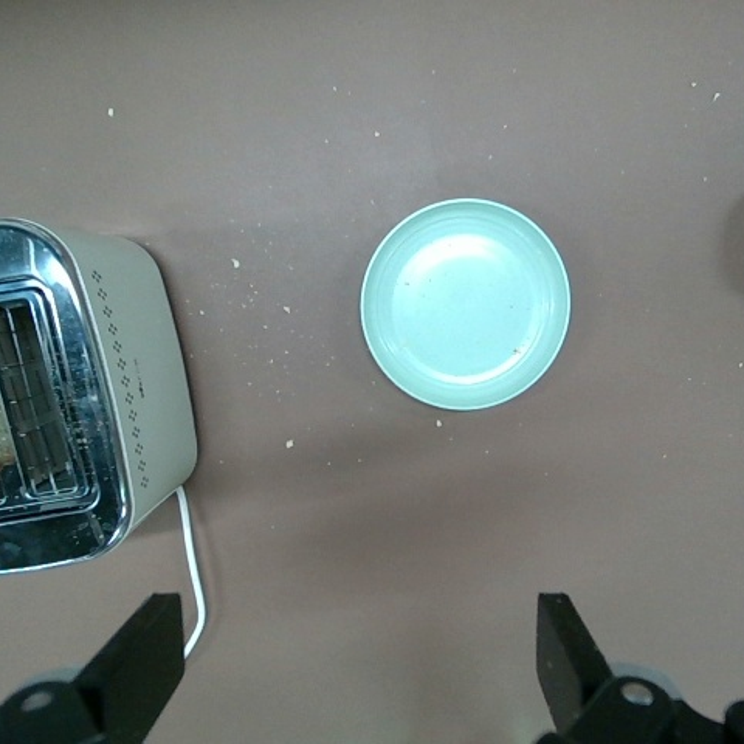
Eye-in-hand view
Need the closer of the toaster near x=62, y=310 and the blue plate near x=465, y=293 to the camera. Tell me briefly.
Pretty sure it's the toaster.
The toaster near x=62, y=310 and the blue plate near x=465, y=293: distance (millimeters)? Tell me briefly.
~347 mm
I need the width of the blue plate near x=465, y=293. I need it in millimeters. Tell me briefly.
I'd estimate 199 mm.
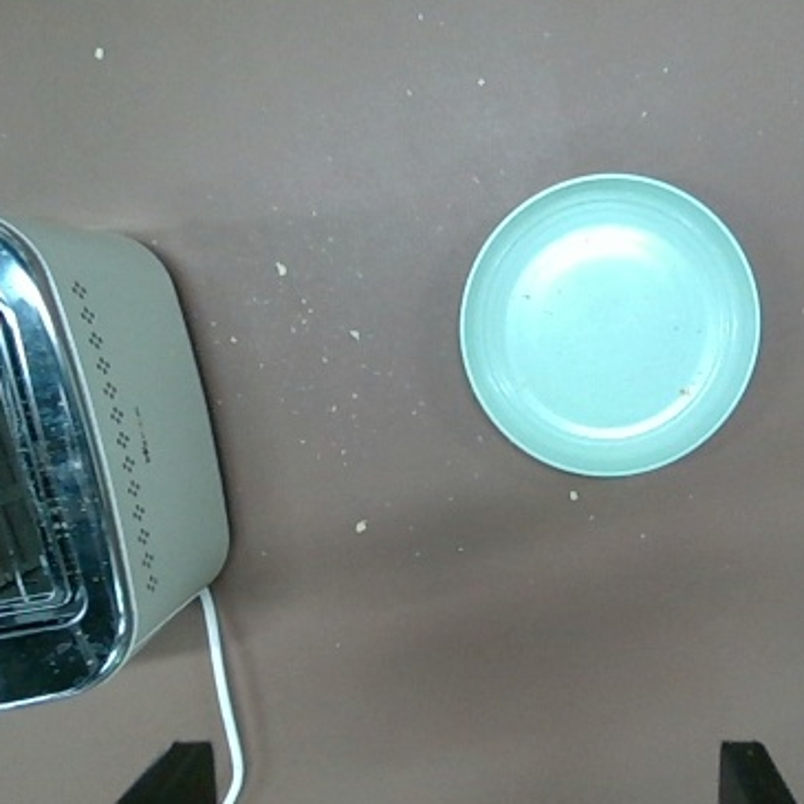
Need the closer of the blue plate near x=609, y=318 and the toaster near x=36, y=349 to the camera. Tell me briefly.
Pretty sure it's the toaster.
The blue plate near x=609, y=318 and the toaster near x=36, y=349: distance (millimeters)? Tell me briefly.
~344 mm
